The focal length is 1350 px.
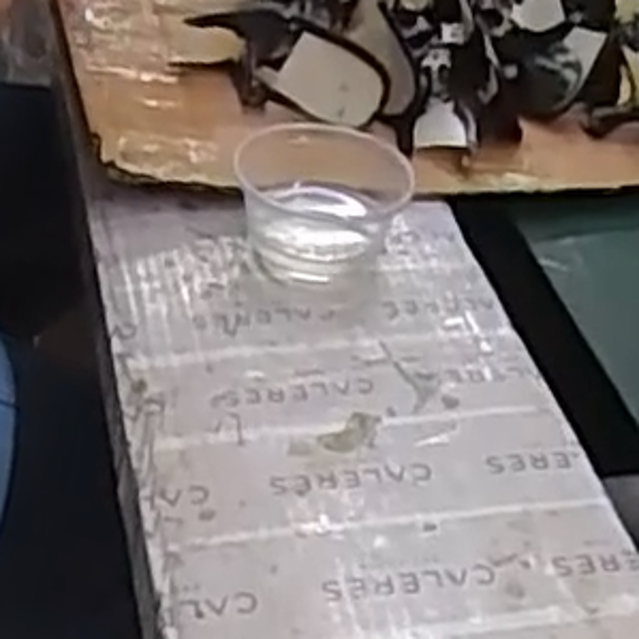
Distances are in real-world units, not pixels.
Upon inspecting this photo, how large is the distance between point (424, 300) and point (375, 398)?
7.7cm

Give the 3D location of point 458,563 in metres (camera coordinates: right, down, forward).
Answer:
(0.055, 0.097, 0.548)

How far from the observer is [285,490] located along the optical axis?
0.57 metres

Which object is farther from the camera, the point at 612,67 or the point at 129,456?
the point at 612,67

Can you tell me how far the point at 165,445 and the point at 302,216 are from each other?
162 millimetres

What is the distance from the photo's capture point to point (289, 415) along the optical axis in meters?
0.60

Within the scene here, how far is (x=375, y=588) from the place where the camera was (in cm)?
53.5

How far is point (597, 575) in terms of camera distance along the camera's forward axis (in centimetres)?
55.0

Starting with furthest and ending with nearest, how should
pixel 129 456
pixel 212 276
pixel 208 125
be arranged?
pixel 208 125 > pixel 212 276 > pixel 129 456

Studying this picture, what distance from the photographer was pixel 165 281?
66.8 cm

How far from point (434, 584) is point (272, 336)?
15.3 centimetres

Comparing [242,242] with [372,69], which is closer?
[242,242]

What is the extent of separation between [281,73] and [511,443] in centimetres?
28.3

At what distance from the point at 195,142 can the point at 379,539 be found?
27.7 centimetres

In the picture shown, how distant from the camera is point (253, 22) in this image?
796mm

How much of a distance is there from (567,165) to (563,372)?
0.490 ft

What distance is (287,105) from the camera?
0.78 metres

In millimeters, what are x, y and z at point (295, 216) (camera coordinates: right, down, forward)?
(-12, -52, 686)

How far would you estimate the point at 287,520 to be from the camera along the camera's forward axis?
55.8 cm

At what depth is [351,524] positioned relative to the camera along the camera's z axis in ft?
1.84

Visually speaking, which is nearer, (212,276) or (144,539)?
(144,539)

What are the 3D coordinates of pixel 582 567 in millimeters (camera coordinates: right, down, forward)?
(106, 99, 553)

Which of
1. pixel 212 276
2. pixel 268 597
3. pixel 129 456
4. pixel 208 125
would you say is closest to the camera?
pixel 268 597
